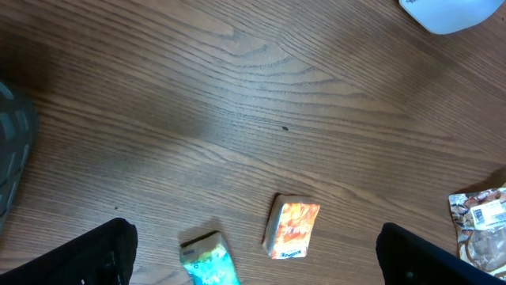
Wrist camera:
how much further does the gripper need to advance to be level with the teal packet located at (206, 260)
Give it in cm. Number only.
12.4
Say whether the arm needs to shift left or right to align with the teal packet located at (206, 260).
left
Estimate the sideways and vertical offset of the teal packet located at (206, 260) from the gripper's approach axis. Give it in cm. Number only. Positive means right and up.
[-5.1, -16.5]
